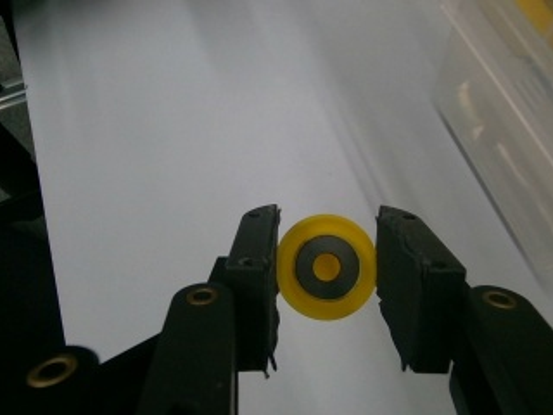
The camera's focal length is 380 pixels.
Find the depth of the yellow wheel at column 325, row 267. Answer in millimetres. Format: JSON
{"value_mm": 86}
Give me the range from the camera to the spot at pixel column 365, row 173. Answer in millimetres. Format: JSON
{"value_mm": 221}
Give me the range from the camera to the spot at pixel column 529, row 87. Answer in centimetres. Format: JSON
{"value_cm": 12.2}
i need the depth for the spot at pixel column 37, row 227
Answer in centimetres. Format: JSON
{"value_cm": 34.8}
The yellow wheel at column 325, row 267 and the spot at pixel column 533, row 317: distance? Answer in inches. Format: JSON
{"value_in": 1.6}
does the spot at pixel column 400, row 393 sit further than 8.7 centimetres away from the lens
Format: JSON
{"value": true}
